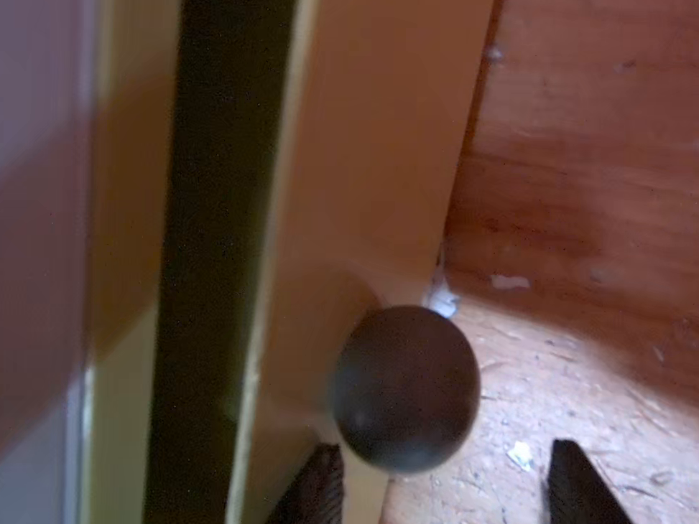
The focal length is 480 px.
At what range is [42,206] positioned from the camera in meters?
0.059

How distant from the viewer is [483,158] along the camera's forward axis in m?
0.112

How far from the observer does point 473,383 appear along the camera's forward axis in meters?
0.087

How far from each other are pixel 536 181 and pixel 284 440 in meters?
0.072

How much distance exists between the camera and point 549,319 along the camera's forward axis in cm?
11.2

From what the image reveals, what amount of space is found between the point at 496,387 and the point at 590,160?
2.34 inches

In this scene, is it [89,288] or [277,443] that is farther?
[277,443]

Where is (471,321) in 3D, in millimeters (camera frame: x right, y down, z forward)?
(32, 14, 125)

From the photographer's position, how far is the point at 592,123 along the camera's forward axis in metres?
0.095

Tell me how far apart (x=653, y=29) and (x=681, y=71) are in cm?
1.0

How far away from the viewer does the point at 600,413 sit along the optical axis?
0.109 metres

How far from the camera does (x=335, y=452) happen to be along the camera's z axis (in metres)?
0.098

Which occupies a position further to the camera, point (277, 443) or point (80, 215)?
point (277, 443)

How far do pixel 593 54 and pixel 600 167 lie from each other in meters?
0.023

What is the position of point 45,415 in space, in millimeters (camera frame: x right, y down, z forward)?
(-35, 16, 69)

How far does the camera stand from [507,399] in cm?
12.3

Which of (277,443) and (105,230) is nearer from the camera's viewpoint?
(105,230)

